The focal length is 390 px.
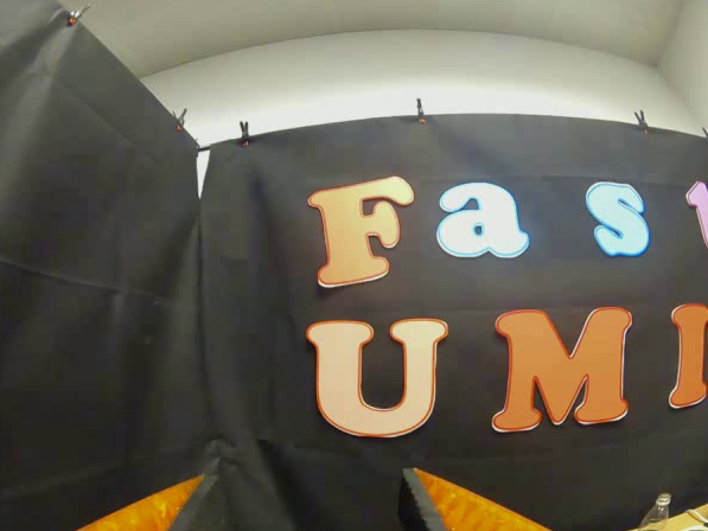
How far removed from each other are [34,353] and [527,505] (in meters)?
1.022

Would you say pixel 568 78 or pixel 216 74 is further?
pixel 216 74

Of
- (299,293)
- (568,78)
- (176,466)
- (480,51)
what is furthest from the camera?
(480,51)

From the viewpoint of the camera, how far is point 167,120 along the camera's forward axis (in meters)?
0.873

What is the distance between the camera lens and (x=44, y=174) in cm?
44.9

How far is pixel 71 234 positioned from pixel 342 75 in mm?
1233

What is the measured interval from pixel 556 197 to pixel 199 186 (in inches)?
38.45

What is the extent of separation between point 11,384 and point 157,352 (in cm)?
36.5

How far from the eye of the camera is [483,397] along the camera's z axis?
2.443 ft

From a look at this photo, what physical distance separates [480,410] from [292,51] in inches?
68.46

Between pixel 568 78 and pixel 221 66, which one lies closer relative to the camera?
pixel 568 78

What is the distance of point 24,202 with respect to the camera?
0.405 meters

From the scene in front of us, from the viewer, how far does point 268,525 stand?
74.2 cm

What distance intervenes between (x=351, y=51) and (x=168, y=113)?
0.910 meters

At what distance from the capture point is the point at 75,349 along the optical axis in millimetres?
472

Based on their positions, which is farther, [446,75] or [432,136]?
[446,75]

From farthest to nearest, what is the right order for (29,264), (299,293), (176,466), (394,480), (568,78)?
(568,78), (299,293), (394,480), (176,466), (29,264)

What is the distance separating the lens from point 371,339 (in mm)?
845

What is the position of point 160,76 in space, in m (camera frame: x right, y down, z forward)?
(-0.999, -1.234, 1.657)

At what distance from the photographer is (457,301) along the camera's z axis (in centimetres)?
83.1

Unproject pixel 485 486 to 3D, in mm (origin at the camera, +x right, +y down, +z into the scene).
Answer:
(315, 539, 674)

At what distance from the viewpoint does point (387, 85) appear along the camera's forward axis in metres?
1.270

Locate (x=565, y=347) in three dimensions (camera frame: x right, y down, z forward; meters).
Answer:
(0.480, 0.190, 0.739)
